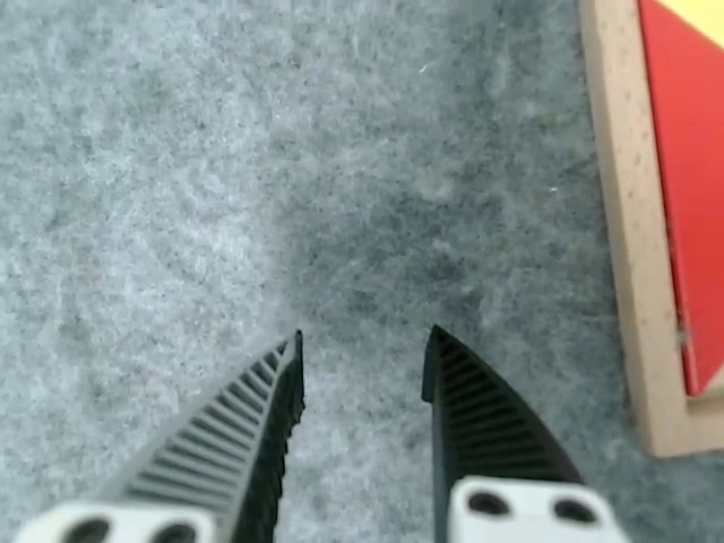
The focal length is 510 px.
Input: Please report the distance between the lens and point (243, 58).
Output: Roughly 5.2 in.
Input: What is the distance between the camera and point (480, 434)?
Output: 3.5 in from the camera.
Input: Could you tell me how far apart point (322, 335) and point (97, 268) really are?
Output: Roughly 2.5 in in a straight line.
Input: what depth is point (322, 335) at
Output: Somewhere near 5.4 in.
